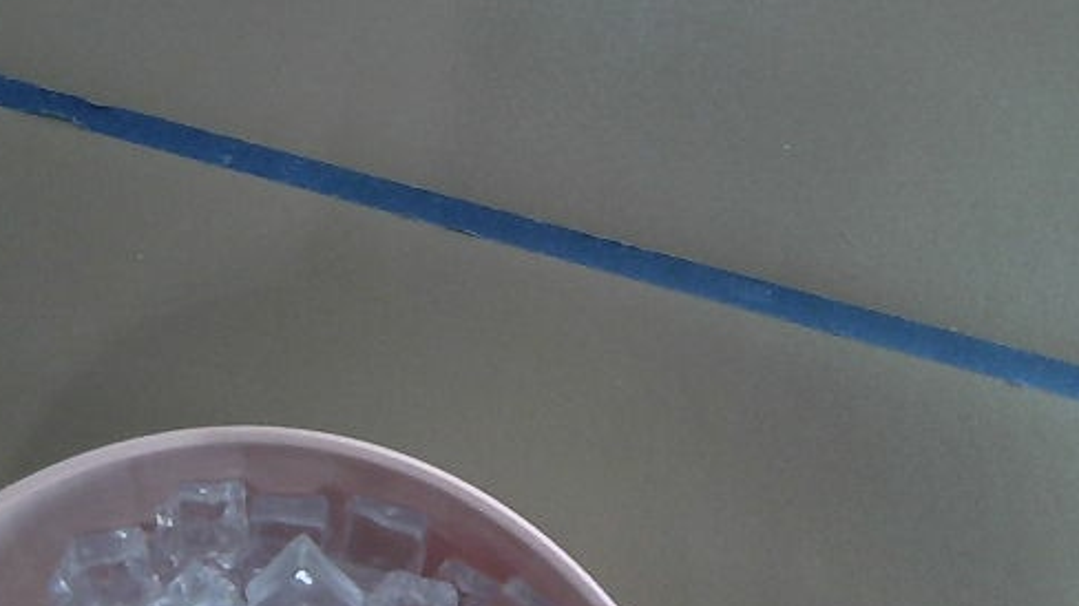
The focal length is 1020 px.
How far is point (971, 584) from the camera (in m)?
0.299
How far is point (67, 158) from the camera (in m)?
0.326
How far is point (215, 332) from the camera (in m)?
0.317
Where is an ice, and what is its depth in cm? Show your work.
Pixel: (385, 536)
Edges: (343, 527), (425, 546)
Apparent size = sqrt((425 - 343)**2 + (546 - 527)**2) = 84 px
Physical size ~ 2.1 cm
Distance = focal length * physical size / apparent size = 1020 * 2.1 / 84 = 25.5 cm
